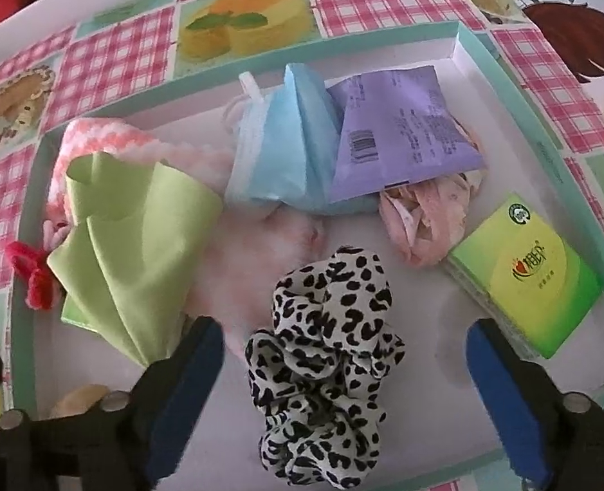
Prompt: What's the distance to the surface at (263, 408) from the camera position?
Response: 13.9 cm.

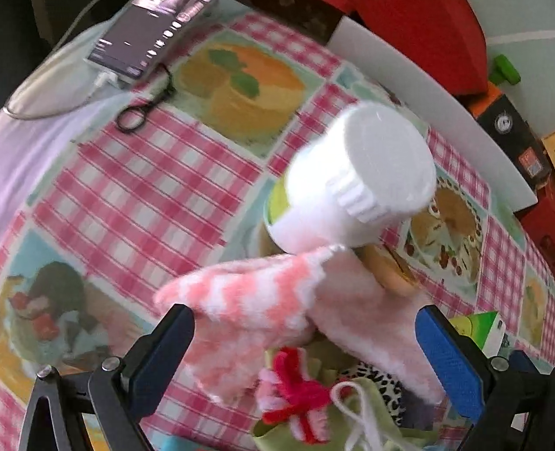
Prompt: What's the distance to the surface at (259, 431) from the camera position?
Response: 10.4 cm.

